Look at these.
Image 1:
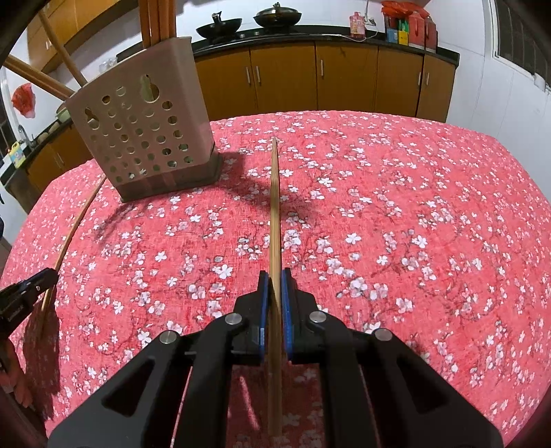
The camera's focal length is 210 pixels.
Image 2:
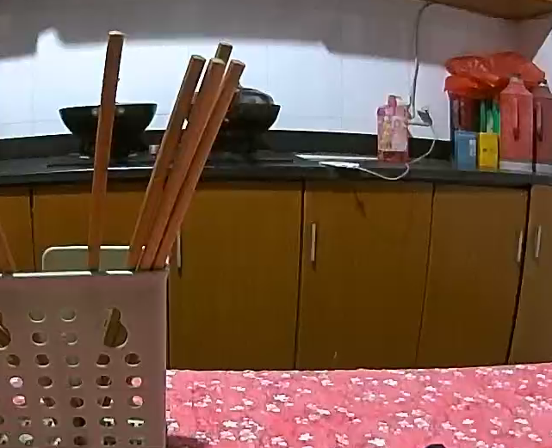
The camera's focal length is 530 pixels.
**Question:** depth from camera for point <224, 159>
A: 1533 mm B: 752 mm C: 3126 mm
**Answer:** A

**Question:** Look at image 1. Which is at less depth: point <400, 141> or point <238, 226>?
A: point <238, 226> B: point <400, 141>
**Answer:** A

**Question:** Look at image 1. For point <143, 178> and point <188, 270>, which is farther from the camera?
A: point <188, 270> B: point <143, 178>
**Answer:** B

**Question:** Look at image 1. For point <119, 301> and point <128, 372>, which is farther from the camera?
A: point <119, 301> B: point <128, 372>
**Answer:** A

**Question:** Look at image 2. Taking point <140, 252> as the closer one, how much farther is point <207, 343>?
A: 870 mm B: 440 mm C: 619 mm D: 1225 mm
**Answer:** D

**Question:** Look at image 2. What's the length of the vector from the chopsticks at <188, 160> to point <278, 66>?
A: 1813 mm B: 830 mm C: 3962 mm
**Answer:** A

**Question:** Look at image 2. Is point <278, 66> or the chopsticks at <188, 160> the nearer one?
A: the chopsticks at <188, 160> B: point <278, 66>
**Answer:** A

